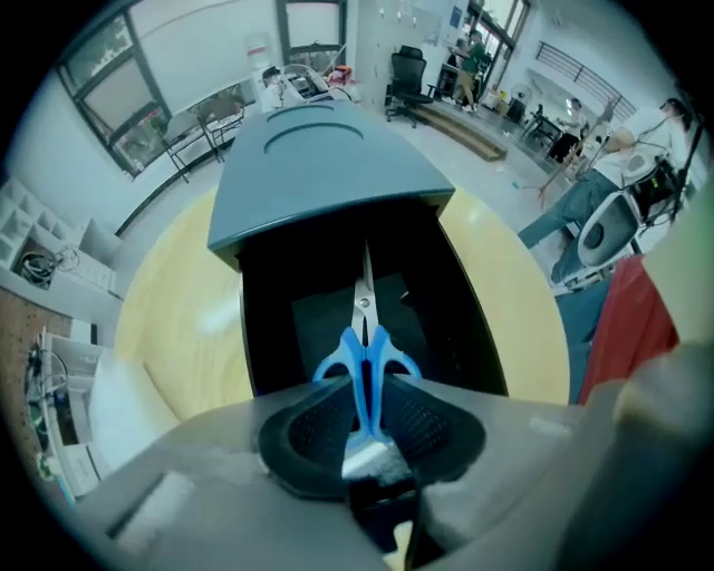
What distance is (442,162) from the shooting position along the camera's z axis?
148.7 cm

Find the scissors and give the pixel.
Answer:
(365, 335)

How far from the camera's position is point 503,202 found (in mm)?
1364

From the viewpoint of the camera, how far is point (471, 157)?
1.605 metres

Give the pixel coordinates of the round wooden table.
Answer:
(167,301)
